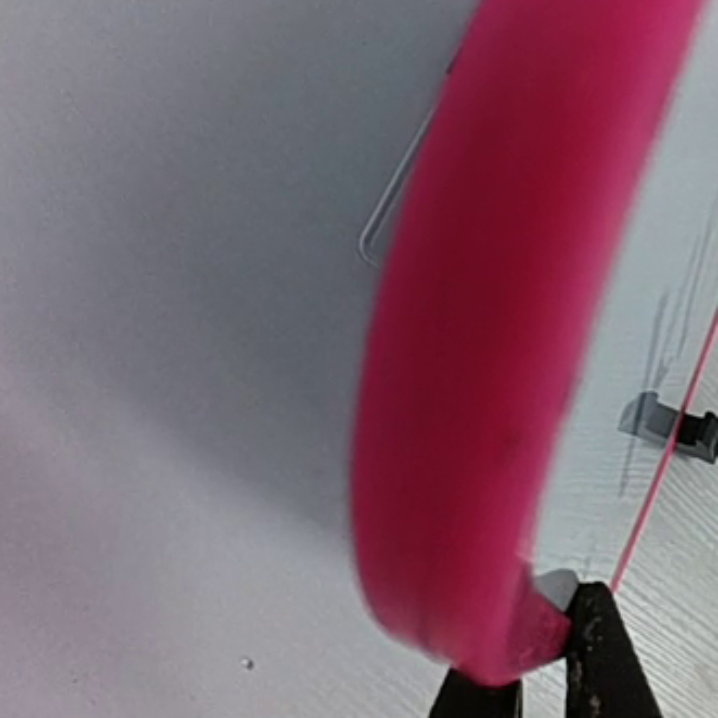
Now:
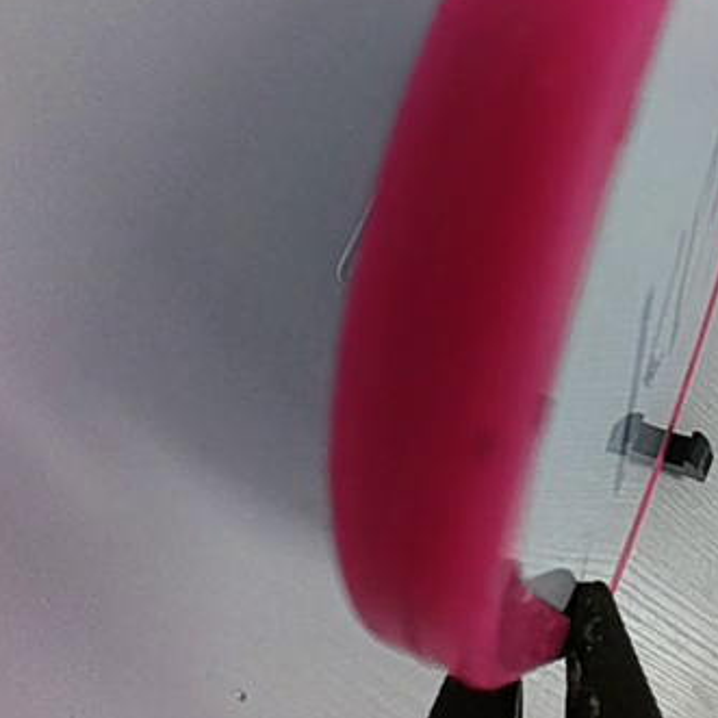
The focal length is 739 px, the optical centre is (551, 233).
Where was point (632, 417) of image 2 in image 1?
[646, 396]
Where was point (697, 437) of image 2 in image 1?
[709, 417]
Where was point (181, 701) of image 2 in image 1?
[187, 669]
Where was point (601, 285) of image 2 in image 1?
[619, 267]
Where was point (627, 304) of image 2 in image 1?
[643, 287]
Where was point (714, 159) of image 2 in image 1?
out of view
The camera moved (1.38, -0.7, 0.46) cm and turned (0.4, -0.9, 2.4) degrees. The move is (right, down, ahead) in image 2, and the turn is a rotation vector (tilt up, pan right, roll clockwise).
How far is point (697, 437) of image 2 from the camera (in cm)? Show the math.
Same point in image 1: (709, 417)
Lens distortion: too large to triangulate
Depth: about 28.5 cm
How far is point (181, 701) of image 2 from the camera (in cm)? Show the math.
Same point in image 1: (187, 669)
Lens distortion: too large to triangulate
Depth: about 20.7 cm
